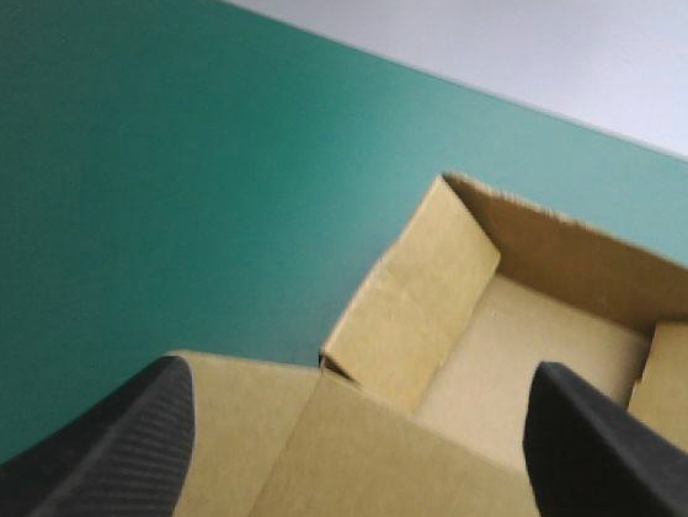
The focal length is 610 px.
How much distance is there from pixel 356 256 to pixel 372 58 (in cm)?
26.7

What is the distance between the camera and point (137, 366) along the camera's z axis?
50.0cm

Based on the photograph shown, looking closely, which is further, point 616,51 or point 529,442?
point 616,51

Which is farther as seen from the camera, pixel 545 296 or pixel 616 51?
pixel 616 51

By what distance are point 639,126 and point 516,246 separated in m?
0.300

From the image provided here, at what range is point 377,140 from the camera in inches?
24.93

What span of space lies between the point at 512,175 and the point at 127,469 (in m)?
0.573

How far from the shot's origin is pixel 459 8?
0.764 m

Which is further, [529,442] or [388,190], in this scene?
[388,190]

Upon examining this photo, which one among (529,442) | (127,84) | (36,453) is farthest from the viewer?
(127,84)

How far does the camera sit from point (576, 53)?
732 millimetres

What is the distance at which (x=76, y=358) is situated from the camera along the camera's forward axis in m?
0.502

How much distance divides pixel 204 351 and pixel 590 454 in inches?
17.44

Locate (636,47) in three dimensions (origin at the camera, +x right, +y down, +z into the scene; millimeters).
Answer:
(362, -261, 745)

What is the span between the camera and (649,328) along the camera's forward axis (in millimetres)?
499

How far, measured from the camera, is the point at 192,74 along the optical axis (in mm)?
670

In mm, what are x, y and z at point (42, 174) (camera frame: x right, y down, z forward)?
(-290, -82, 594)

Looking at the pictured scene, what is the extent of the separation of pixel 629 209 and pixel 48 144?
579mm

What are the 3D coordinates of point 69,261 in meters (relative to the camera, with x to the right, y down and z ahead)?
(-0.243, 0.002, 0.547)

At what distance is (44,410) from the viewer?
48.1 cm

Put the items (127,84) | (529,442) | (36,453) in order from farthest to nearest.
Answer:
(127,84) → (529,442) → (36,453)

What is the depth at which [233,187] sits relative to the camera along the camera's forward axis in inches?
23.42

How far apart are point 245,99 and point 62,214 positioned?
22.0cm
